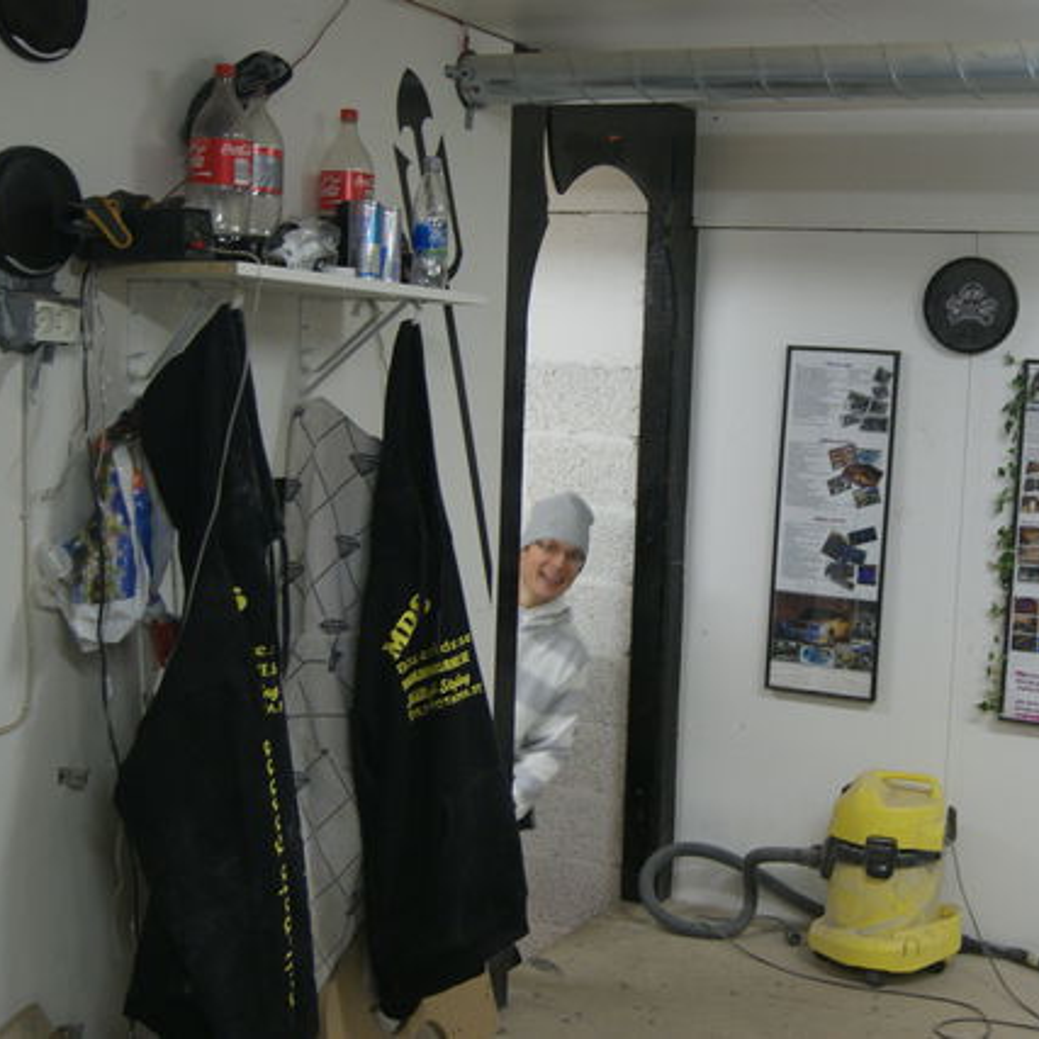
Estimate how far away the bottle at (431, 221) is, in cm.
304.2
